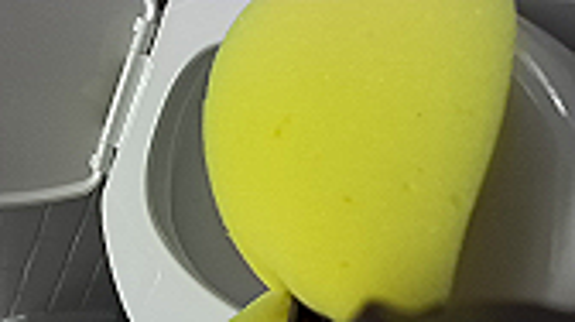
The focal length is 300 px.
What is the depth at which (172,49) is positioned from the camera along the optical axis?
358 millimetres

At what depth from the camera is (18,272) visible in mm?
703

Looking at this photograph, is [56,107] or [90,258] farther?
[90,258]

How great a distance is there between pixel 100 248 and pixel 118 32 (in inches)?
25.01

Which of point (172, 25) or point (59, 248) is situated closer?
point (172, 25)

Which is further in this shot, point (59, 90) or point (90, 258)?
point (90, 258)

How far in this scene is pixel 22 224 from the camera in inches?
26.12

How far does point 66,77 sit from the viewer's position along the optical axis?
0.371 m

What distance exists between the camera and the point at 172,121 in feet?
1.207

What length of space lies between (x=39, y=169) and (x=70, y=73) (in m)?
0.129

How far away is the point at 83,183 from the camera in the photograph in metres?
0.405

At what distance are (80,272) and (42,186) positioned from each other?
1.761ft

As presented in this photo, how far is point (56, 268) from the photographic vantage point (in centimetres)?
75.4

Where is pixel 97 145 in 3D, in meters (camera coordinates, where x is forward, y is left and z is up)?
(0.403, 0.246, 0.024)

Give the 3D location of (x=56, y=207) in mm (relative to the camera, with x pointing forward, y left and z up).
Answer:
(689, 517, -101)

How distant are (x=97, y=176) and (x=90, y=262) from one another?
20.95 inches

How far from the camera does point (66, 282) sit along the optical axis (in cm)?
78.4

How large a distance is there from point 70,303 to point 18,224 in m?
0.294

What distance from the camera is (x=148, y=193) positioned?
1.167 feet

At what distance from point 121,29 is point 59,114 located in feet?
0.441

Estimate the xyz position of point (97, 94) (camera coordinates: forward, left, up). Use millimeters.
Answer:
(388, 237, 90)
